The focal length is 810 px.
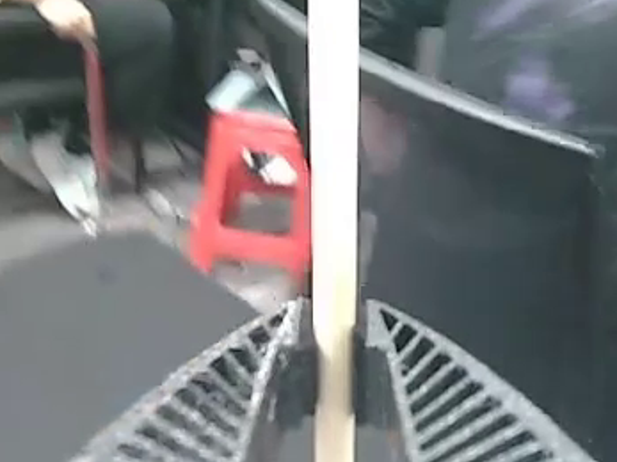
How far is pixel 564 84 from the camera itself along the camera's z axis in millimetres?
681

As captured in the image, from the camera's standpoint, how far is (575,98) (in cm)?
67.5

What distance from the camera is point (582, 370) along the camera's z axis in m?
0.66

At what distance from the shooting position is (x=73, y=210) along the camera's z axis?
6.341 feet

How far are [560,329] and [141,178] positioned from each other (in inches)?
64.70

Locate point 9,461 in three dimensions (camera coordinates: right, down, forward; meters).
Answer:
(-0.180, 0.139, 0.523)

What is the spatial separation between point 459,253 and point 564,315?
0.10m

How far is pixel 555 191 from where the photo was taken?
574mm

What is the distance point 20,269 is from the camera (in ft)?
2.25

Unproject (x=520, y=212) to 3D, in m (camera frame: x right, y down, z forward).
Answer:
(0.161, -0.014, 0.603)

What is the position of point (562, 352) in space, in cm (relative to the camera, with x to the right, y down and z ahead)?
(20.9, 10.0, 65.7)

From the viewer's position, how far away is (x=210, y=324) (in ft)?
2.11

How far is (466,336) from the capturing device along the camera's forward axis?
2.306 ft

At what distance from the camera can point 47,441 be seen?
53.7cm
